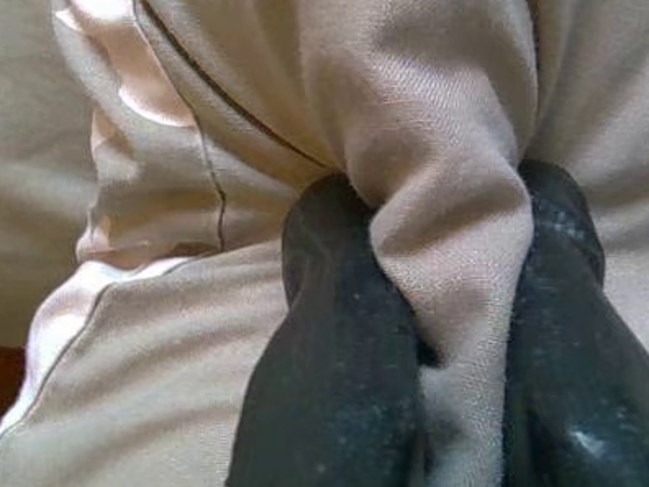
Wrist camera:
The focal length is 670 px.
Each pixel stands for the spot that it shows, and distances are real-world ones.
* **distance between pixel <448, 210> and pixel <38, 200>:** 4.2 inches
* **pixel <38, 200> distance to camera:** 5.7 inches
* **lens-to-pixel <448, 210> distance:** 2.6 inches
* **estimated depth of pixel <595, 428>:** 2.1 inches
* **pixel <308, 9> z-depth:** 2.6 inches
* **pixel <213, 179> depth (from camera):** 4.3 inches
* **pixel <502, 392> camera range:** 2.5 inches
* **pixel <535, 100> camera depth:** 2.9 inches
